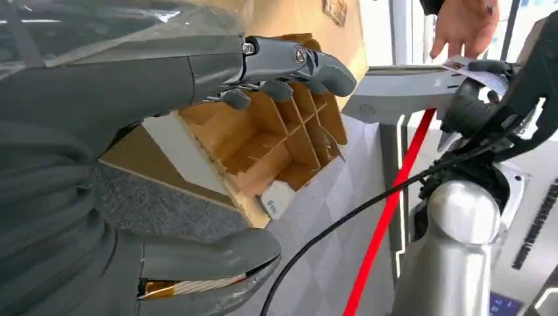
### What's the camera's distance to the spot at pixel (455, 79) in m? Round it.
1.2 m.

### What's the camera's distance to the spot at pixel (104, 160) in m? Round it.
I'd estimate 0.9 m.

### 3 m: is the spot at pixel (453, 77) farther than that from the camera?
nope

